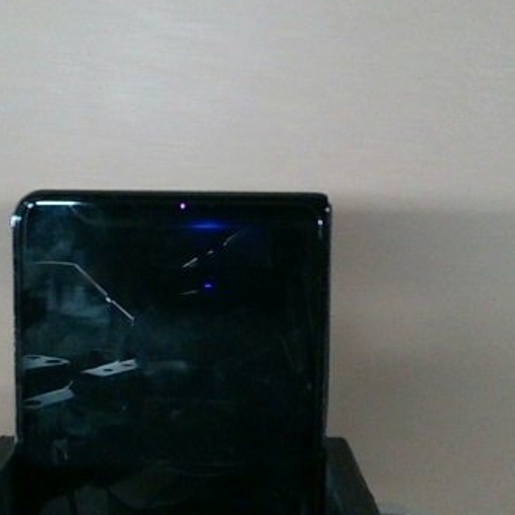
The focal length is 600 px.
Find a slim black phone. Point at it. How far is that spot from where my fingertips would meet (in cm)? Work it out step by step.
Where the fingertips would meet: pixel (171, 460), depth ≈ 16.4 cm
Slim black phone: pixel (171, 311), depth ≈ 13.1 cm
Ahead = object depth - fingertip depth = 13.1 - 16.4 = -3.3 cm
Right of the fingertips ≈ 0.2 cm
Down from the fingertips ≈ -4.5 cm
Total distance = sqrt(ahead^2 + right^2 + down^2) = sqrt((-3.3)^2 + 0.2^2 + (-4.5)^2) = 5.6 cm
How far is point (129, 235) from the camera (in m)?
0.13
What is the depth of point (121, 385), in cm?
13.2
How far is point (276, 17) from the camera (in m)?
0.20
